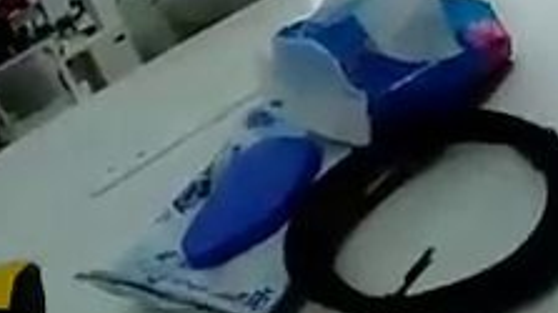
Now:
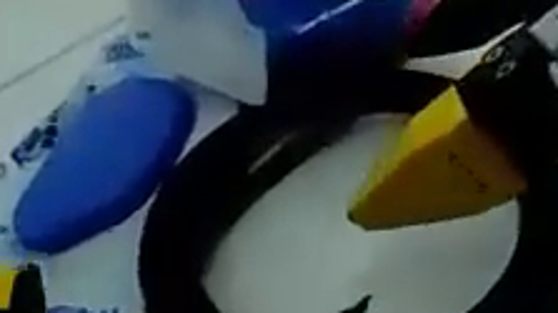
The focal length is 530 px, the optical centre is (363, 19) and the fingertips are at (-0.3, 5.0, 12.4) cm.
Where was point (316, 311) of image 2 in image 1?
[410, 271]
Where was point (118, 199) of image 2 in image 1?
[265, 220]
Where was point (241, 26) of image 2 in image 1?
[348, 90]
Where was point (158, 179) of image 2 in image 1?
[295, 203]
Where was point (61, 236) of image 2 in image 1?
[223, 250]
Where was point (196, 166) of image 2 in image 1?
[326, 189]
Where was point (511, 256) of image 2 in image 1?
[542, 212]
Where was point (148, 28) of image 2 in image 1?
[280, 98]
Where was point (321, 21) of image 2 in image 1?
[408, 80]
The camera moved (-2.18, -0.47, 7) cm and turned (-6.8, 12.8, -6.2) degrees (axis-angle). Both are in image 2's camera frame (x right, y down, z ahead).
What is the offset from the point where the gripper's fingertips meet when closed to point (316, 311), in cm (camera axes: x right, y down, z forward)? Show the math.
In image 1: (410, 271)
Lens distortion: large, but it mostly cancels out here
Without the rotation = (410, 271) rotated by (6.8, -12.8, 6.2) degrees = (268, 197)
Parallax in y = 197 - 311 = -114 px
Pixels from centre = 197 - 19 = 178 px
Depth = (focal length × move down - pixels from centre × move ahead) / parallax = (530 × (-0.47) - 178 × 7) / (-114) = (-249.1 - 1246) / (-114) = -1495.1 / (-114) = 13.1 cm
Right of the camera ≈ -1.3 cm
Down from the camera ≈ 8.1 cm
From the fingertips = (right, down, depth) - fingertips = (-1.3, 8.1, 13.1) - (-0.3, 5.0, 12.4) = (-1.0, 3.1, 0.7) cm
Between the fingers? no
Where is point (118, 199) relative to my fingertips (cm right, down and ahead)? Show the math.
In image 1: (265, 220)
Lens distortion: too large to triangulate
Depth by eye ≈ 17.5 cm
Right of the camera ≈ -9.1 cm
Down from the camera ≈ 6.7 cm
From the fingertips = (right, down, depth) - fingertips = (-9.1, 6.7, 17.5) - (-0.3, 5.0, 12.4) = (-8.8, 1.7, 5.1) cm
Between the fingers? no
